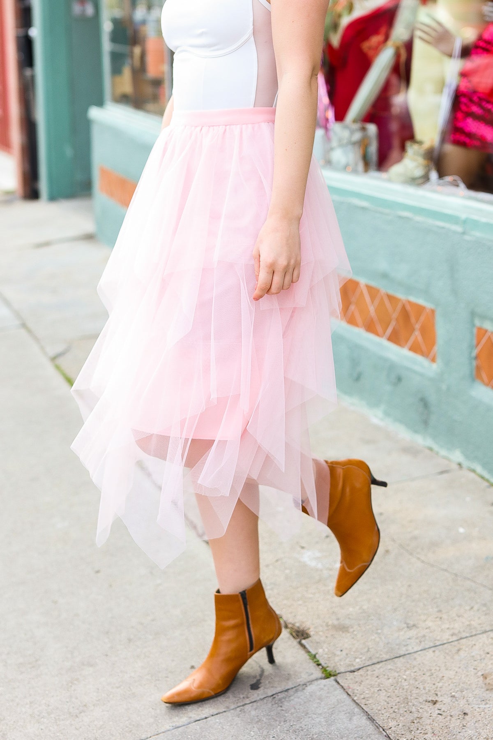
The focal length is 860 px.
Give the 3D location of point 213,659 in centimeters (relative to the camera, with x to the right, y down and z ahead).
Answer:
(-8, 70, 208)

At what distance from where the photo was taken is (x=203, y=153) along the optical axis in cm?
185

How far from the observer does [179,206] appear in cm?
188

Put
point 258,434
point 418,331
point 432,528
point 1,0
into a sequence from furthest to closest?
point 1,0 → point 418,331 → point 432,528 → point 258,434

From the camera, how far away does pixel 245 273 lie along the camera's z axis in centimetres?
181

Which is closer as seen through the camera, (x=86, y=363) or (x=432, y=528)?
(x=86, y=363)

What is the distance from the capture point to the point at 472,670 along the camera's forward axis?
7.11ft

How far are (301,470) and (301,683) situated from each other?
58 centimetres

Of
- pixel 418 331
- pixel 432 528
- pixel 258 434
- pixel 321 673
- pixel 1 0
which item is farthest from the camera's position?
pixel 1 0

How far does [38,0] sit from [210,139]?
7.26 m

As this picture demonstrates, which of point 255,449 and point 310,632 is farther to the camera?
point 310,632

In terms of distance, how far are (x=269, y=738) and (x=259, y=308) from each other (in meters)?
0.98

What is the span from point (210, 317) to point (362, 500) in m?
0.66

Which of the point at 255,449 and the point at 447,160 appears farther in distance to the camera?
the point at 447,160

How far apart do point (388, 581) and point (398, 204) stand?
159cm

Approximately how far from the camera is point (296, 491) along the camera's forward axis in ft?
6.29

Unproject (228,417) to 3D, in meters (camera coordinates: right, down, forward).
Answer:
(-0.04, 0.10, 1.85)

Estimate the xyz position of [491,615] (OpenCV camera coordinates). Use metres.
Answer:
(0.68, 0.68, 2.40)

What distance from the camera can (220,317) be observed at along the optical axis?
5.99ft

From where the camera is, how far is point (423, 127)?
13.1 feet

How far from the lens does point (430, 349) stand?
11.1 feet

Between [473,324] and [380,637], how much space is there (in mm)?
1291

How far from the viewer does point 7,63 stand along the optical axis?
35.7 feet
